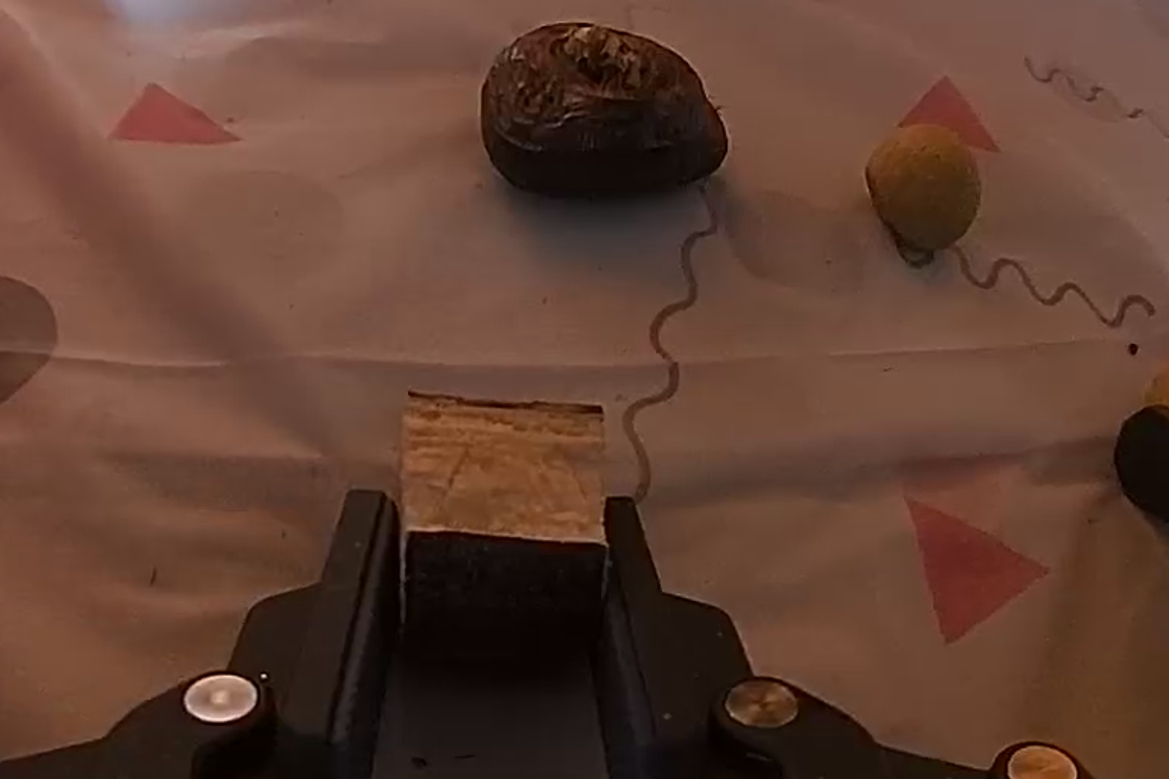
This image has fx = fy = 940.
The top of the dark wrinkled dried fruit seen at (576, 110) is 0.8 inches above the tabletop.
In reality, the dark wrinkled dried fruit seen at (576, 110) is 1.9 inches wide.
